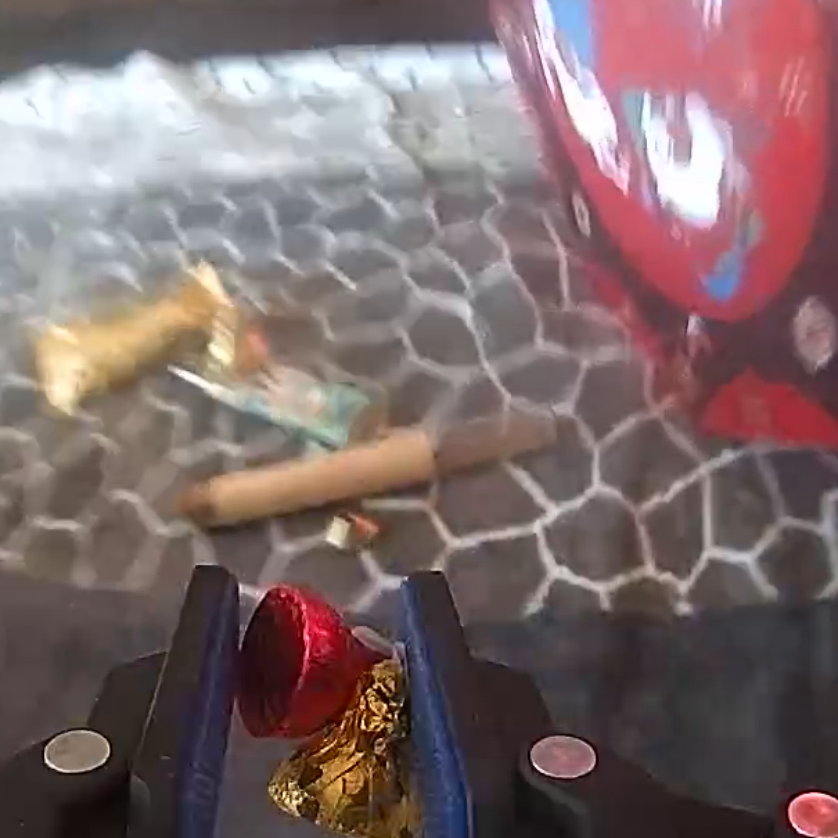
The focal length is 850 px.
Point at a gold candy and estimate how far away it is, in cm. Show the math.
Location: (75, 355)
Endpoints: (37, 382), (219, 278)
Apparent size = sqrt((219 - 37)^2 + (382 - 278)^2) = 210 px
Real size: about 8.7 cm
Depth = focal length * real size / apparent size = 850 * 8.7 / 210 = 35.2 cm
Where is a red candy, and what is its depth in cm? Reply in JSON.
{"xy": [306, 661], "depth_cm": 10.6}
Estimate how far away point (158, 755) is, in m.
0.08
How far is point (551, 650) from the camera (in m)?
0.23
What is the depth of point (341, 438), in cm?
29.2
